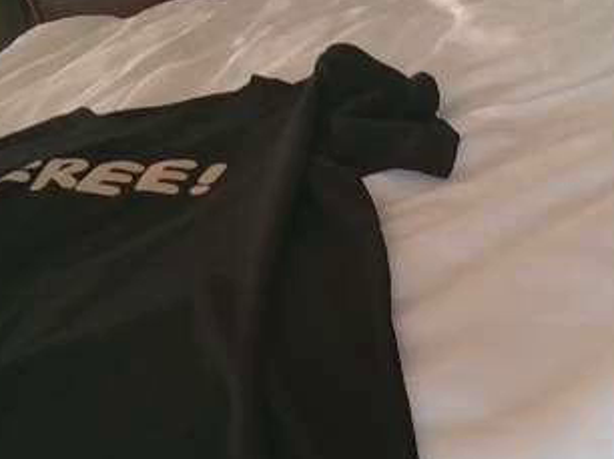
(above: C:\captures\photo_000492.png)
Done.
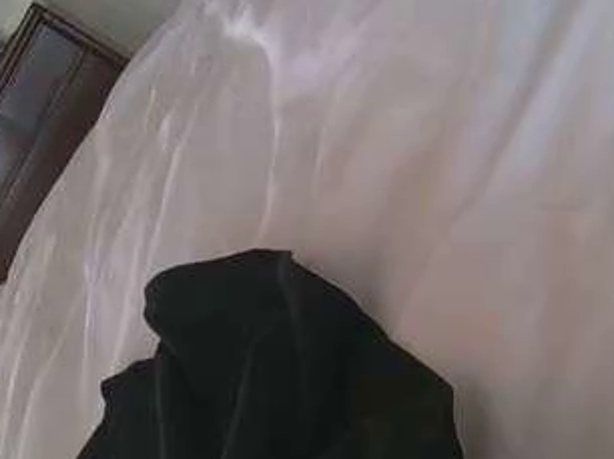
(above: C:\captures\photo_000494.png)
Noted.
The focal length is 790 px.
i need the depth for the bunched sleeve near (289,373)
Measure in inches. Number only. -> 11.0
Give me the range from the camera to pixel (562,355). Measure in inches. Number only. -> 7.4
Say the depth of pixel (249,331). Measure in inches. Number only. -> 12.9
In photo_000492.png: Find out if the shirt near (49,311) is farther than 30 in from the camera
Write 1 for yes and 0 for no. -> 0
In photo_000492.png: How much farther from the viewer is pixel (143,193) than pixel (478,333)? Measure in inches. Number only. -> 8.6
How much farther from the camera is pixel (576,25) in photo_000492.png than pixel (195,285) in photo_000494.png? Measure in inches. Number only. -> 12.6
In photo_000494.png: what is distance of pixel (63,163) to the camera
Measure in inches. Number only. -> 114.7
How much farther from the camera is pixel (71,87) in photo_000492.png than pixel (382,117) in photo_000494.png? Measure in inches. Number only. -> 25.8
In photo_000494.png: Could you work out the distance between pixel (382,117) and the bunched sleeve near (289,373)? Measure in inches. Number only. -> 5.0
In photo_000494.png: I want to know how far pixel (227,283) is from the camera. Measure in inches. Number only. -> 14.1
